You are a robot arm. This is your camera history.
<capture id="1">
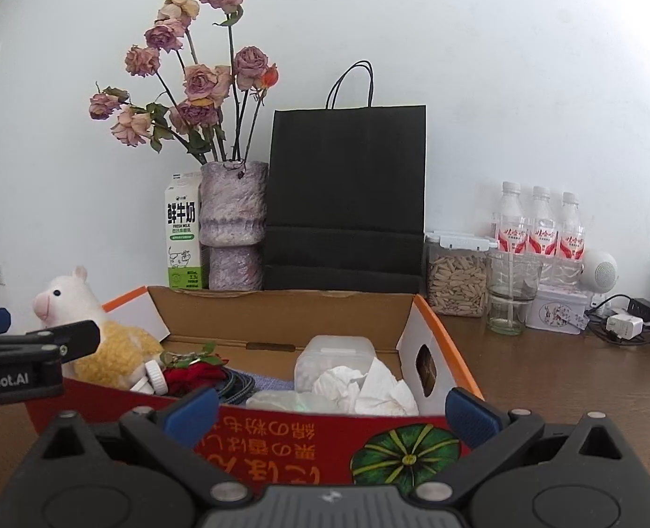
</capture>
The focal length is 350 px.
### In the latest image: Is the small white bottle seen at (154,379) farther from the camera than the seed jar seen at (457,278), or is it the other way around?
seed jar

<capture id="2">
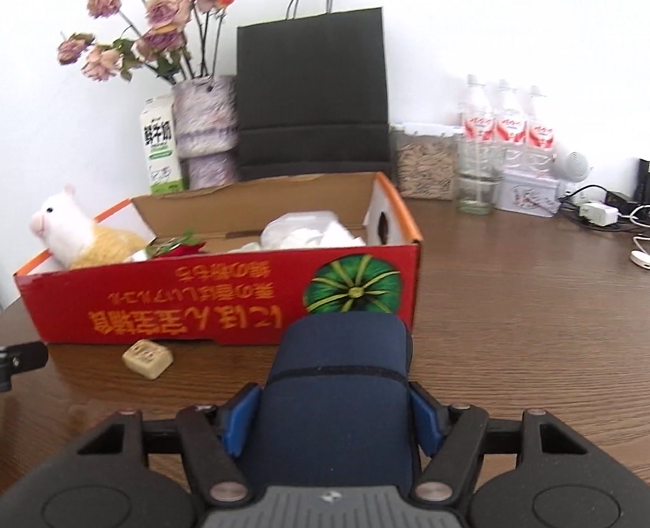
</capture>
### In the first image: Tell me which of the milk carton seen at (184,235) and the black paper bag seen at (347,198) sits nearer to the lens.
black paper bag

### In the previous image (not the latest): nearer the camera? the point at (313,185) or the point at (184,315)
point at (184,315)

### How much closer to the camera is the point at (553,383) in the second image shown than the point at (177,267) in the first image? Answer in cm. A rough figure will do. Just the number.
47

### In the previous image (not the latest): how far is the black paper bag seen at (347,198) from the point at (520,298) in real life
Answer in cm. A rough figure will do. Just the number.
30

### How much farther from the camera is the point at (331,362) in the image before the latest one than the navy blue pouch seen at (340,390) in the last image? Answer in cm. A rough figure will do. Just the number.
14

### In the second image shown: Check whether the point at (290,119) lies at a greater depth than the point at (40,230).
Yep.

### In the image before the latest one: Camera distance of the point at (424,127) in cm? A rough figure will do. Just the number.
48

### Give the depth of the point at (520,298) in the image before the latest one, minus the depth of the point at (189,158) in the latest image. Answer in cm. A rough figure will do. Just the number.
-16

